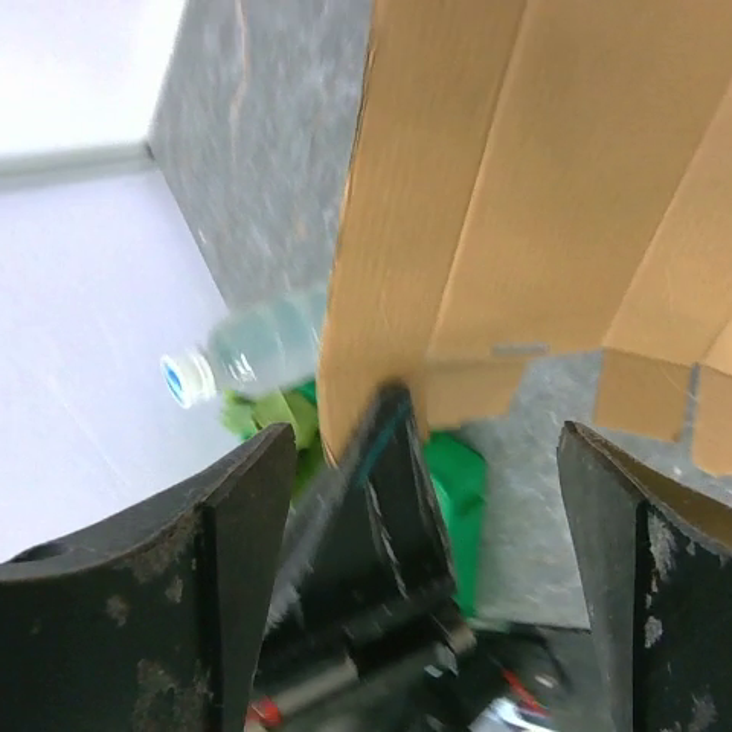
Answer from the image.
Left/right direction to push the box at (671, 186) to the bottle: left.
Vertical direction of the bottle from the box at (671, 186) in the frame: down
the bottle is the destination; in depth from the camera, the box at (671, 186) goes farther
